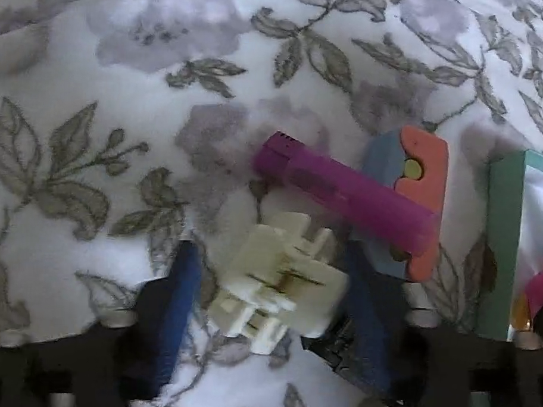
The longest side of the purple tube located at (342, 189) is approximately 7.8 cm.
